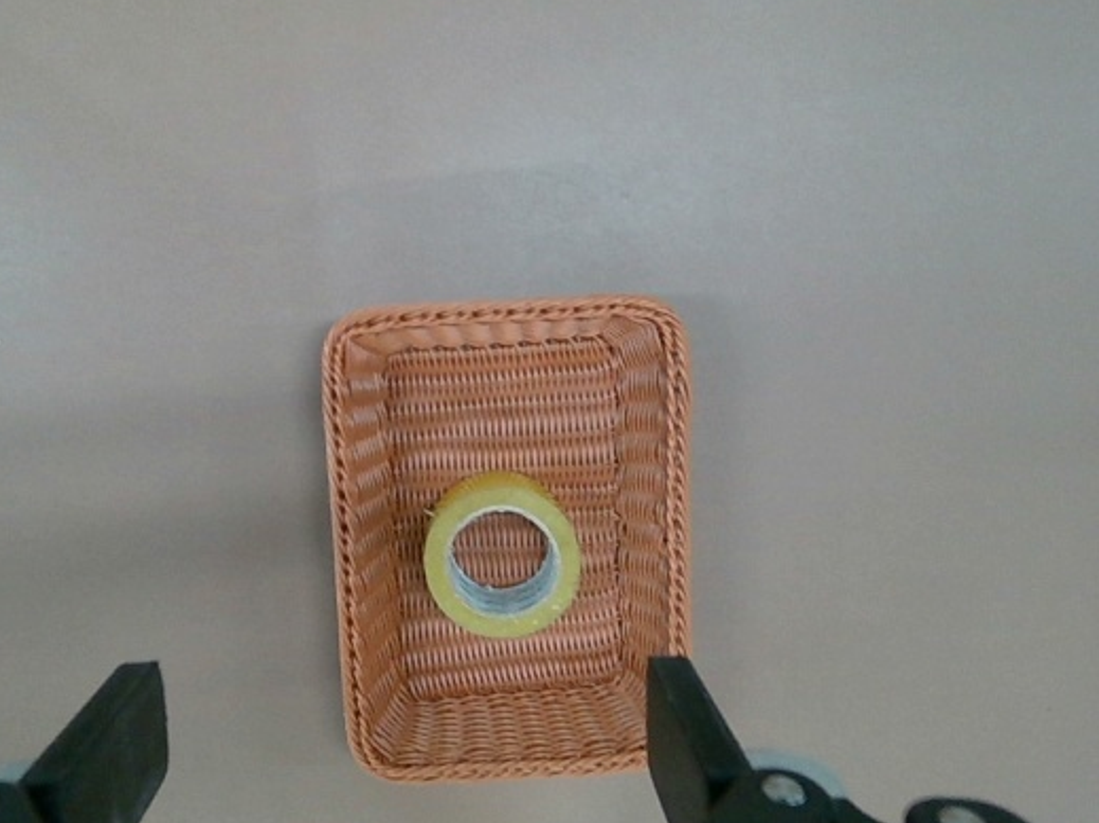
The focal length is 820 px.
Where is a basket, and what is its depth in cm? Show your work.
Position in the image: (562, 392)
Edge pixels: (501, 304), (525, 775)
Size in pixels = √((525 − 501)² + (775 − 304)²) = 472 px
Physical size ≈ 33.0 cm
Distance from the camera = focal length × physical size ÷ size in pixels = 820 × 33.0 ÷ 472 = 57.3 cm
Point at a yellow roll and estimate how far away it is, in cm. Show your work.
Position in the image: (519, 610)
Edge pixels: (501, 472), (501, 635)
Size in pixels = 635 − 472 = 163 px
Physical size ≈ 11.4 cm
Distance from the camera = focal length × physical size ÷ size in pixels = 820 × 11.4 ÷ 163 = 57.3 cm
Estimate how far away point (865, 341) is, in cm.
58.9
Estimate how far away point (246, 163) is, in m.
0.570
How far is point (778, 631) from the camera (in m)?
0.616
